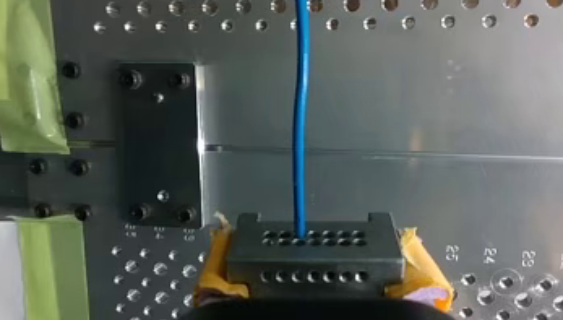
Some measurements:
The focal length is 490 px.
sensor-to-point at (520, 31) distance (cm): 24.4
sensor-to-point at (163, 147) distance (cm): 29.9
sensor-to-point at (226, 210) distance (cm): 30.1
sensor-to-point at (192, 280) distance (cm): 31.4
sensor-to-point at (492, 108) distance (cm): 25.4
sensor-to-point at (65, 298) distance (cm): 34.0
range to the point at (545, 21) (cm): 24.1
